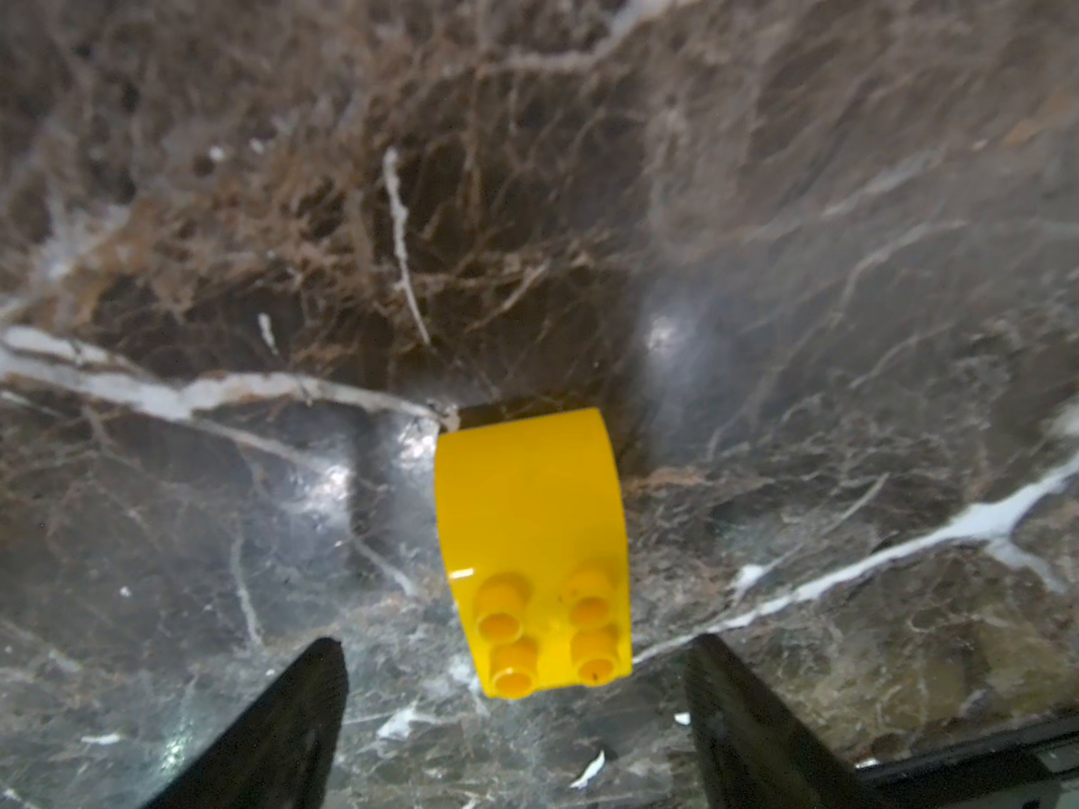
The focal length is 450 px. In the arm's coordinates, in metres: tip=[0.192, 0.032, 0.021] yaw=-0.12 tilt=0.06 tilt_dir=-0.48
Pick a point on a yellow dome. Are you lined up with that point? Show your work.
Yellow dome: pixel (529, 533)
Going straight down, the gripper lands at: (519, 660)
Gap right in the image ≈ 0.002 m
Gap up in the image ≈ 0.034 m
Image right, in the arm's axes = (cos(yaw), sin(yaw)) = (cos(-0.12), sin(-0.12)) = (0.993, -0.120)
Image up, in the arm's axes = (-sin(yaw), cos(yaw)) = (0.120, 0.993)
Move = gap right * image right + gap up * image up = 0.002 * (0.993, -0.120) + 0.034 * (0.120, 0.993) = (0.006, 0.034) m
Target = tip + move = (0.192, 0.032) + (0.006, 0.034) = (0.198, 0.066) m
Distance to move = sqrt(0.006^2 + 0.034^2) = 0.035 m
Lined up (within 0.02 m)? 0.035 >= 0.02, so no
